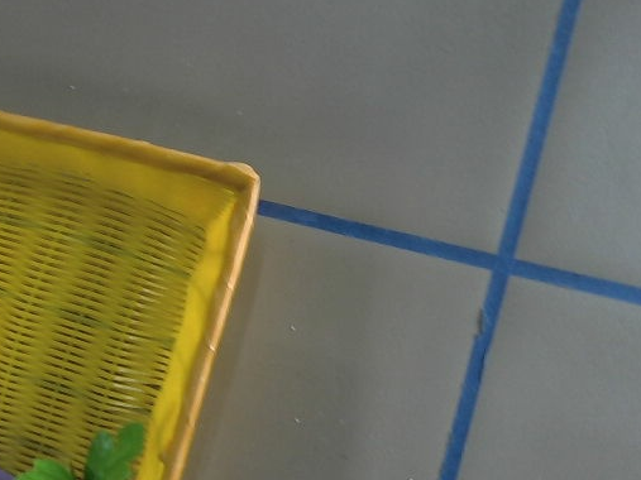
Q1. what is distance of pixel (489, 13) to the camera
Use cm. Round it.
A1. Roughly 35cm

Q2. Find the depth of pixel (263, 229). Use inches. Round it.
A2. Roughly 15in

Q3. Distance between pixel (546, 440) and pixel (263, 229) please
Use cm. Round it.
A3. Roughly 21cm

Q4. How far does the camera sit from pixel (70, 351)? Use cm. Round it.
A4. Roughly 38cm

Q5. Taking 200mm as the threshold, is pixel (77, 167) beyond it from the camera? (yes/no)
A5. Yes

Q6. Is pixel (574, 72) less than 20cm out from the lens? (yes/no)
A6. No

